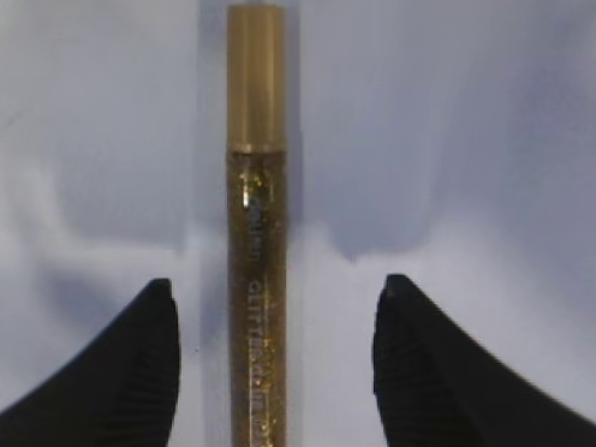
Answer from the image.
How far would my fingertips travel in a straight line to get to the glue stick? In metres, please.

approximately 0.02 m

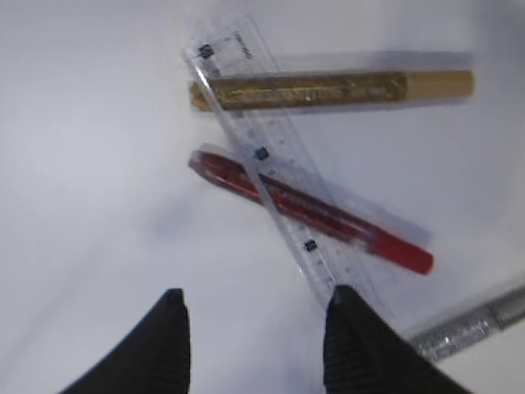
How far would my fingertips travel in a straight line to get to the gold glue pen @ [329, 88]? In metres, please.

approximately 0.13 m

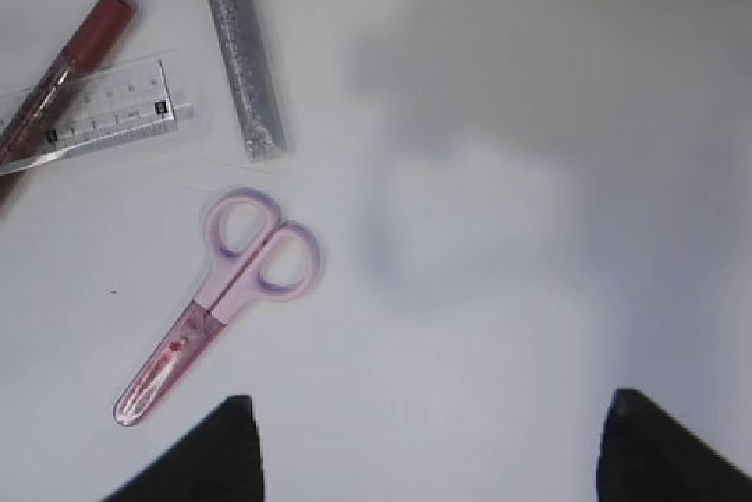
How far would my fingertips travel in a straight line to get to the pink scissors @ [215, 308]? In metres, please.

approximately 0.20 m

